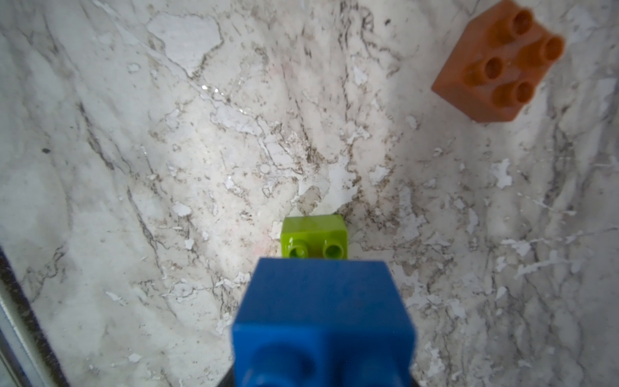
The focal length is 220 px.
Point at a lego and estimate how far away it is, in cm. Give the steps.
Position in the image: (504, 55)
Edges: (461, 36), (535, 87)
Span in the image = sqrt((535 - 461)^2 + (87 - 36)^2) = 90 px
Actual span: about 3.6 cm
Depth = focal length * actual span / span in the image = 220 * 3.6 / 90 = 8.8 cm
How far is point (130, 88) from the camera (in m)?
0.100
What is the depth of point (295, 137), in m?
0.109
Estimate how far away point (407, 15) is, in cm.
9.8
